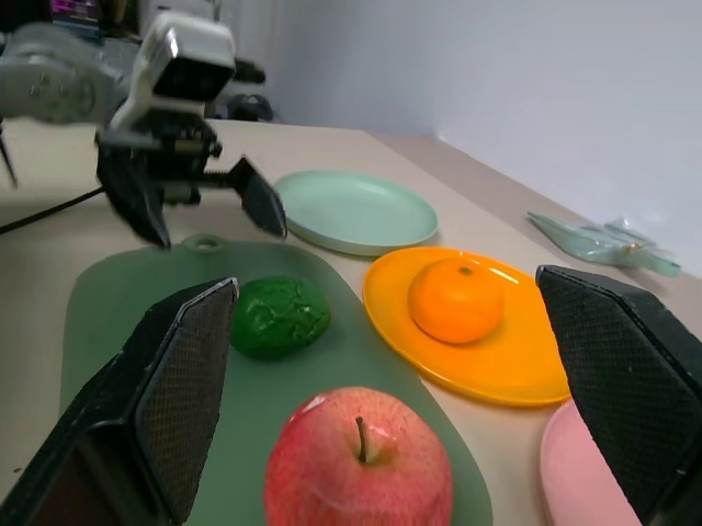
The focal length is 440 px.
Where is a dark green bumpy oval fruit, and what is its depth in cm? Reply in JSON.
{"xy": [281, 317], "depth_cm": 26.2}
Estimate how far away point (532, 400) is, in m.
0.292
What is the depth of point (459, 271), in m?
0.331
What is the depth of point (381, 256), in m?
0.403
